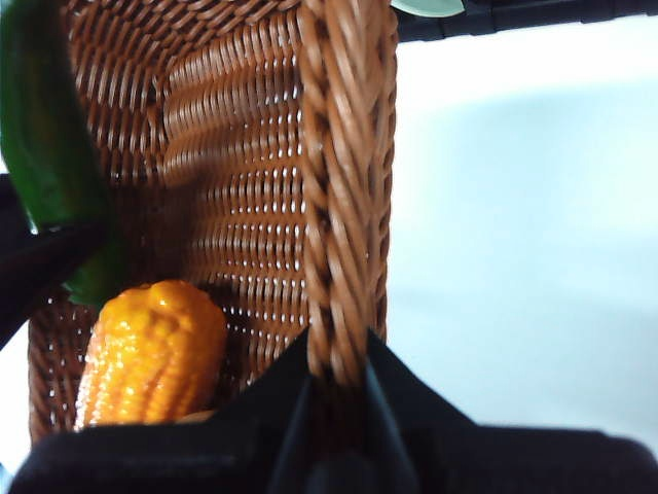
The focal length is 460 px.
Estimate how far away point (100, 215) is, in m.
0.207
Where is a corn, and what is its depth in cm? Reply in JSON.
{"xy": [152, 355], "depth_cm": 17.7}
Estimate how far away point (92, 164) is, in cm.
19.8
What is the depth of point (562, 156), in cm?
35.4
